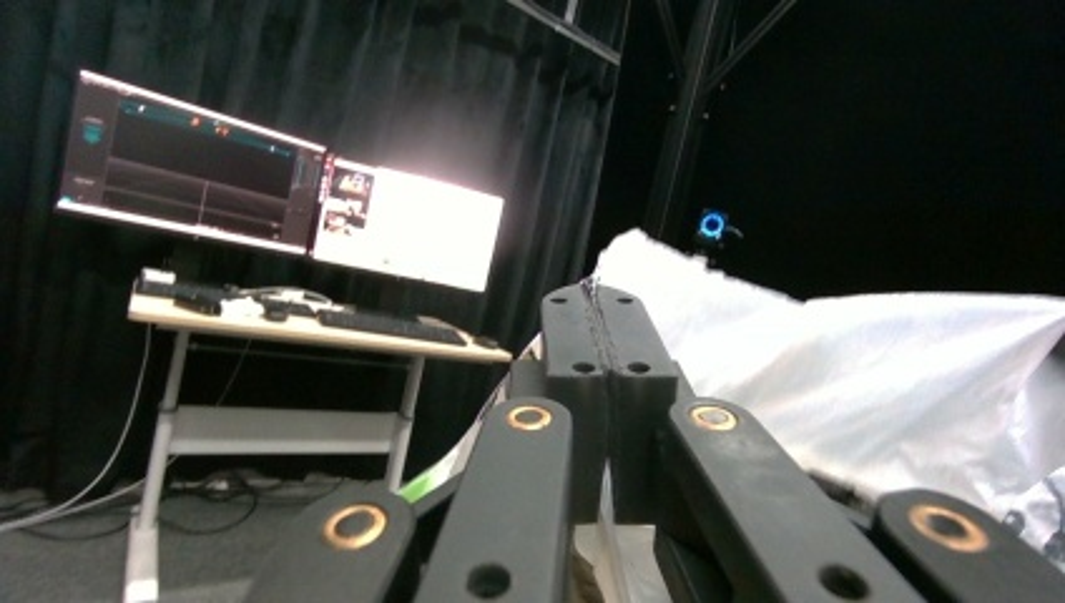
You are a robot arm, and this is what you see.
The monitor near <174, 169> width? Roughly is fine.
Just about 35 cm.

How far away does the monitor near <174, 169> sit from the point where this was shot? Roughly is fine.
147 cm or so.

